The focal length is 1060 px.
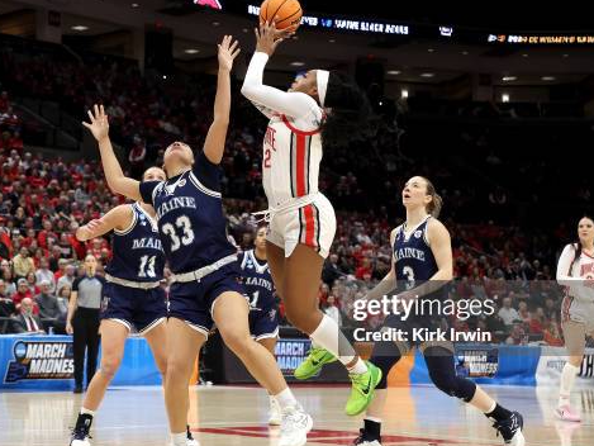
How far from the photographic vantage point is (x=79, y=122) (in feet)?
108

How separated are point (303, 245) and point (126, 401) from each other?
28.6 ft

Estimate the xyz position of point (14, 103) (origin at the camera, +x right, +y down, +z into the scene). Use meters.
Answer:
(-8.55, -3.63, 32.00)

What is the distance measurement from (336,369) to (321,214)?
1543 centimetres

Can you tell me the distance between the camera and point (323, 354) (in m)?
8.15

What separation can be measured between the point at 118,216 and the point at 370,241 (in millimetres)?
24549

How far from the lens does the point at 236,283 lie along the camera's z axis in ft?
23.5

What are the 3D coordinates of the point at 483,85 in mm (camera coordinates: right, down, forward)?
(8296, -6125, 47667)

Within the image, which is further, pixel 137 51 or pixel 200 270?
pixel 137 51

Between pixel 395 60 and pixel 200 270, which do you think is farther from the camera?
pixel 395 60

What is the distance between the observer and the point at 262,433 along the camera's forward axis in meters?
10.5

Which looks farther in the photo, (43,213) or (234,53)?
(43,213)

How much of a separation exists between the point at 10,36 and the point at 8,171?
10486mm

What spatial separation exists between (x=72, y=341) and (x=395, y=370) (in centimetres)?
800

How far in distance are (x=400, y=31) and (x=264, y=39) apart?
34.2 meters

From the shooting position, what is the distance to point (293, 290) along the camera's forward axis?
7.37 metres

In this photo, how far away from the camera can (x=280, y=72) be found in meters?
46.5

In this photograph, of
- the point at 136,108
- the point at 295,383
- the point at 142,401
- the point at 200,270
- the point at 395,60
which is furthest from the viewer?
the point at 395,60

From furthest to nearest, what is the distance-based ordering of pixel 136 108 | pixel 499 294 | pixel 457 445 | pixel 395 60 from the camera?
pixel 395 60, pixel 136 108, pixel 499 294, pixel 457 445

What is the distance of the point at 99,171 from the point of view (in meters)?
29.9

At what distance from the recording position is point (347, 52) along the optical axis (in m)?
43.4

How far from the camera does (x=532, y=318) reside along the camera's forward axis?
1065 inches

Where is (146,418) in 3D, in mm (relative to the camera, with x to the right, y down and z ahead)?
(-1735, 2253, 12174)
